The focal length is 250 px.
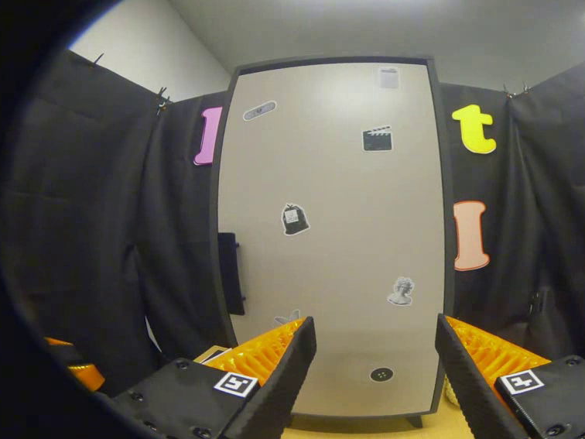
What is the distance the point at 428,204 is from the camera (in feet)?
1.088

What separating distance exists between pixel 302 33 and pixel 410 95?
1.806m

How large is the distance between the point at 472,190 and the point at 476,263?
389 millimetres

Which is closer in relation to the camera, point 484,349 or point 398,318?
point 484,349

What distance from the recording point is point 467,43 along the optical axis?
1005 millimetres

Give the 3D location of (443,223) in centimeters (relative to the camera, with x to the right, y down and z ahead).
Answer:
(22.6, 0.7, 32.4)

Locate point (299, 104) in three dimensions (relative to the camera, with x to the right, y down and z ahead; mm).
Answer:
(-2, -224, 396)

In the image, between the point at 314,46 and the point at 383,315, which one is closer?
the point at 383,315

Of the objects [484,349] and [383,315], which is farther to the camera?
[383,315]

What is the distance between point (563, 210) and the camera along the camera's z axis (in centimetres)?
44.0

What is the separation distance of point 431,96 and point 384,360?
0.535m

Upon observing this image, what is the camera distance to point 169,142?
1093mm

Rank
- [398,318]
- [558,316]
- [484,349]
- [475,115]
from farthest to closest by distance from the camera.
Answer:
[475,115] > [558,316] > [398,318] > [484,349]

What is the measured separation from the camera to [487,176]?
84.5 cm

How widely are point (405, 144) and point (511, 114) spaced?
0.917 meters

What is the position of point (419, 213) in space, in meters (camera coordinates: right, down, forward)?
(0.188, -0.010, 0.336)

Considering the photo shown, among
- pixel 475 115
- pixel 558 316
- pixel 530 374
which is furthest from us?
pixel 475 115

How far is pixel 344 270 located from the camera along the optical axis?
1.194ft

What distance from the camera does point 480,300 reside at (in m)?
0.795

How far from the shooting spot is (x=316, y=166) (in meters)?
0.382

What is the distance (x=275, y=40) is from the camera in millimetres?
1579

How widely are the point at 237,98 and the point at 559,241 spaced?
3.442ft

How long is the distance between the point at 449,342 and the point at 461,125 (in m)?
1.260
